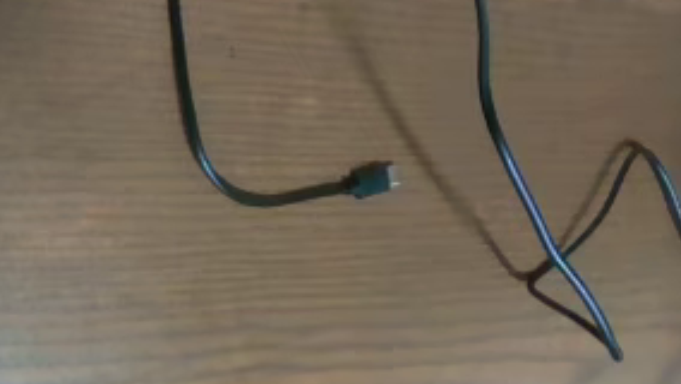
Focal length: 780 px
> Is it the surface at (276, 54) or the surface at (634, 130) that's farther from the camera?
The surface at (634, 130).
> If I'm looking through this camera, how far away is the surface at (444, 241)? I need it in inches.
14.1 inches.
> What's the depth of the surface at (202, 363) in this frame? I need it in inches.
11.1 inches.
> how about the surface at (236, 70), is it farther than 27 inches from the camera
No.
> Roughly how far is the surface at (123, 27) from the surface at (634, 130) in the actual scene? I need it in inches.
11.3 inches.
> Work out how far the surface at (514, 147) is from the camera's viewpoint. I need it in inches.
15.2 inches.
